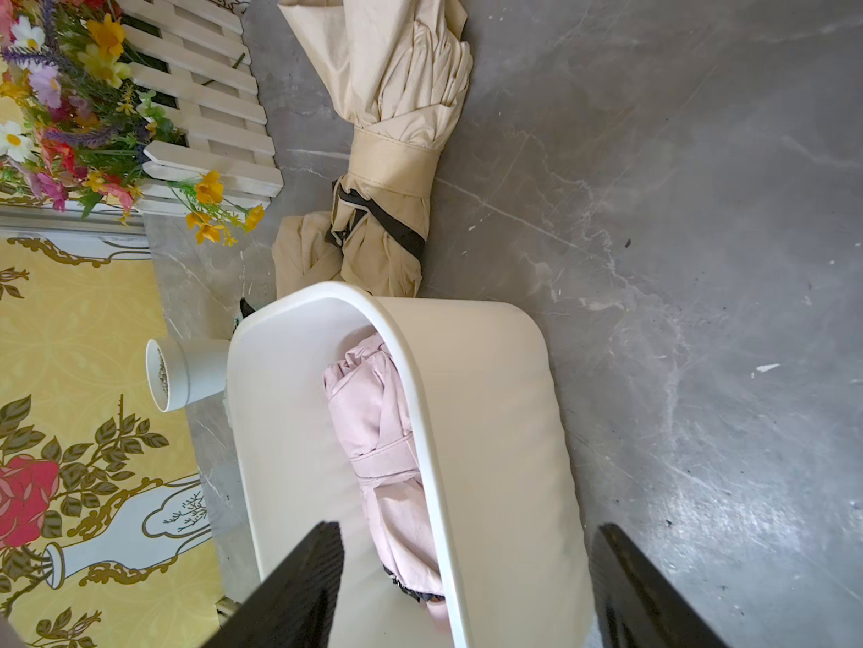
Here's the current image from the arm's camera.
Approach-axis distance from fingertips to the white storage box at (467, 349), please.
approx. 82 mm
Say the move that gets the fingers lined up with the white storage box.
3 mm right / 7 mm up
